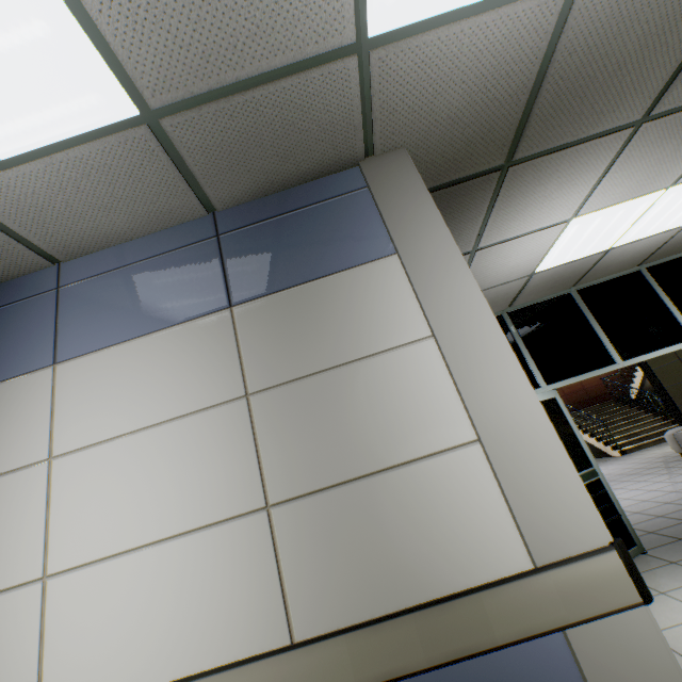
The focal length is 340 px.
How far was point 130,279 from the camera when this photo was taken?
6.49 ft

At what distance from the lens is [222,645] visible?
1.28 metres

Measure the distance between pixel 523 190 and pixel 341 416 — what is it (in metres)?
2.44

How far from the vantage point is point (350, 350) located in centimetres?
165

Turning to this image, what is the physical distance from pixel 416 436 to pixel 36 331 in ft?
7.04

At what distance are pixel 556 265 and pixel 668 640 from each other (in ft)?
11.8

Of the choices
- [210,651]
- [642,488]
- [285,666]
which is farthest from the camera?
[642,488]

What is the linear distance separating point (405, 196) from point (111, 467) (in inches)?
79.7

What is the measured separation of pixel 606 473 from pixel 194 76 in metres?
11.8

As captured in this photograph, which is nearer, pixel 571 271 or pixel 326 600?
pixel 326 600

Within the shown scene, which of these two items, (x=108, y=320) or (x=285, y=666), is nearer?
(x=285, y=666)

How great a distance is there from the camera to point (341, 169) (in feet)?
6.77

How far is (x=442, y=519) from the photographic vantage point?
1340mm

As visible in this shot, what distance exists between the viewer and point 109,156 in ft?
5.32

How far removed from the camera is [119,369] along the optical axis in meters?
1.77

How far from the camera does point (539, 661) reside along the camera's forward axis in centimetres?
115

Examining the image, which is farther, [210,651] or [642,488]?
[642,488]

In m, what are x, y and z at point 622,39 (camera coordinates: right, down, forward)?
(1.51, -1.62, 1.83)

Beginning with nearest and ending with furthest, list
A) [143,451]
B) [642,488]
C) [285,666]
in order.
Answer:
[285,666] → [143,451] → [642,488]

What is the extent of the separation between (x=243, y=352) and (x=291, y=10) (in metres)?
1.43

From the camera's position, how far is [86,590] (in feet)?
4.63

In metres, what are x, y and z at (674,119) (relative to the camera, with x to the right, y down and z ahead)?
(2.44, -1.62, 2.49)

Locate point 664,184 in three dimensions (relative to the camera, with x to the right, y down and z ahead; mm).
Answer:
(3090, -1491, 3258)
